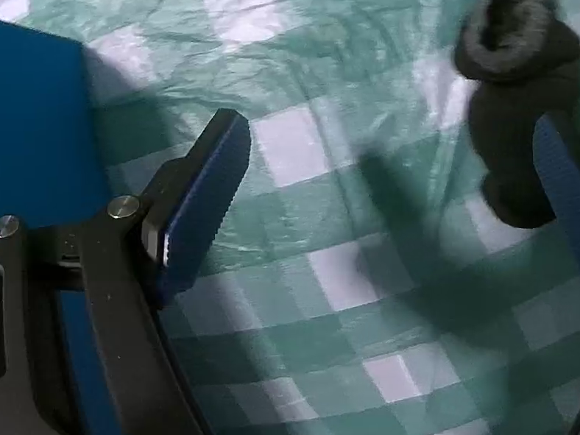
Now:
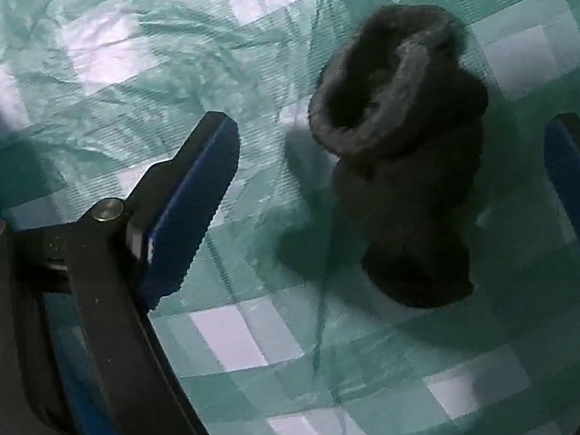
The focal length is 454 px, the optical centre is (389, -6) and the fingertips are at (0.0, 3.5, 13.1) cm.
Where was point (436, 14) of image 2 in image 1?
out of view
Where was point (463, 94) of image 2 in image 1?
[565, 44]
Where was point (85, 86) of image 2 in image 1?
[225, 44]
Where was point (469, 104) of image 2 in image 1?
[570, 51]
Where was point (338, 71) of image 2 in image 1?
[482, 19]
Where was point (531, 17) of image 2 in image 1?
out of view
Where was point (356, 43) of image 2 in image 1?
[490, 2]
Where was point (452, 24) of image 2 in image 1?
out of view
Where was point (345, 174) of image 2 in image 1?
[485, 97]
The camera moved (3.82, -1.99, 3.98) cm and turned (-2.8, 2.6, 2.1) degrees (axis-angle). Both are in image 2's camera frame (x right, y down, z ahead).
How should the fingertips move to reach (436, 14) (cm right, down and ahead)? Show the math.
In image 1: out of view, so can't triangulate
Depth by eye ≈ 13.9 cm
Right of the camera = (x − centre x) × depth / focal length = (436 − 389) × 13.9 / 454 = 1.4 cm
Down from the camera = (y − centre y) × depth / focal length = (14 − (-6)) × 13.9 / 454 = 0.6 cm
Offset = (right, down, depth) − fingertips = (1.4, 0.6, 13.9) − (0.0, 3.5, 13.1) = (1.4, -2.9, 0.8) cm
Would the fingertips close on that exact spot? no
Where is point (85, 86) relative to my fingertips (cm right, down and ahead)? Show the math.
In image 1: (225, 44)
Lens distortion: too large to triangulate
Depth by eye ≈ 14.2 cm
Right of the camera ≈ -11.6 cm
Down from the camera ≈ 3.5 cm
Offset = (right, down, depth) − fingertips = (-11.6, 3.5, 14.2) − (0.0, 3.5, 13.1) = (-11.6, 0.0, 1.1) cm
Would the fingertips close on that exact spot? no
